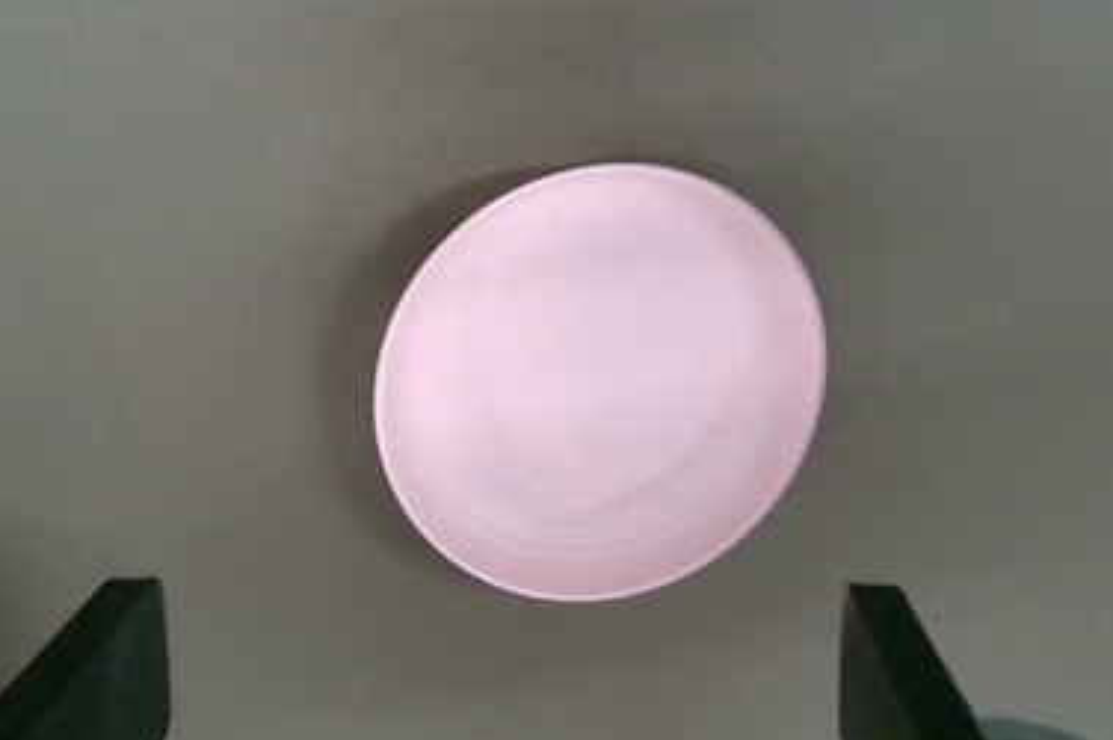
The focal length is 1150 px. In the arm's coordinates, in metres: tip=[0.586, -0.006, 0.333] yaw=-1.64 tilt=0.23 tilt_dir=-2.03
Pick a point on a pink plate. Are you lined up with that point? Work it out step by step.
Pink plate: at (602, 380)
Going straight down, the gripper lands at: (379, 237)
Error right in the image ≈ 0.094 m
Error up in the image ≈ -0.071 m
Image right, in the arm's axes = (cos(yaw), sin(yaw)) = (cos(-1.64), sin(-1.64)) = (-0.069, -0.998)
Image up, in the arm's axes = (-sin(yaw), cos(yaw)) = (0.998, -0.069)
Move = error right × image right + error up × image up = 0.094 × (-0.069, -0.998) + (-0.071) × (0.998, -0.069) = (-0.077, -0.089) m
Target = tip + move = (0.586, -0.006) + (-0.077, -0.089) = (0.509, -0.095) m
Length of the move = √((-0.077)² + (-0.089)²) = 0.118 m
Lined up (within 0.02 m)? 0.118 ≥ 0.02, so no
